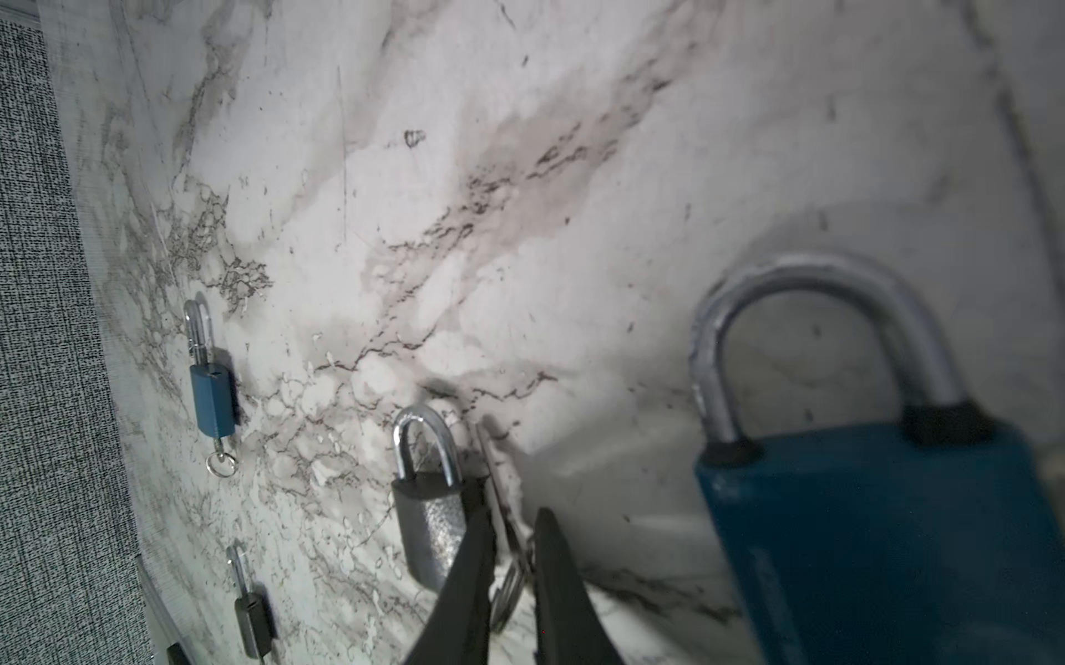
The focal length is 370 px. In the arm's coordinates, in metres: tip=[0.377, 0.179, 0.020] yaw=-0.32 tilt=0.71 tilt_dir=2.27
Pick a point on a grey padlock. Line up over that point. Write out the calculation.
Grey padlock: at (429, 530)
Spot straight below the gripper: (529, 516)
Error right in the image ≈ -0.026 m
Error up in the image ≈ -0.008 m
Image right, in the arm's axes = (cos(yaw), sin(yaw)) = (cos(-0.32), sin(-0.32)) = (0.949, -0.315)
Image up, in the arm's axes = (-sin(yaw), cos(yaw)) = (0.315, 0.949)
Move = error right × image right + error up × image up = -0.026 × (0.949, -0.315) + (-0.008) × (0.315, 0.949) = (-0.027, 0.001) m
New position = tip + move = (0.377, 0.179) + (-0.027, 0.001) = (0.350, 0.180) m
Distance to move = √((-0.027)² + 0.001²) = 0.027 m
Lined up before the move (within 0.02 m)? 0.027 ≥ 0.02, so no
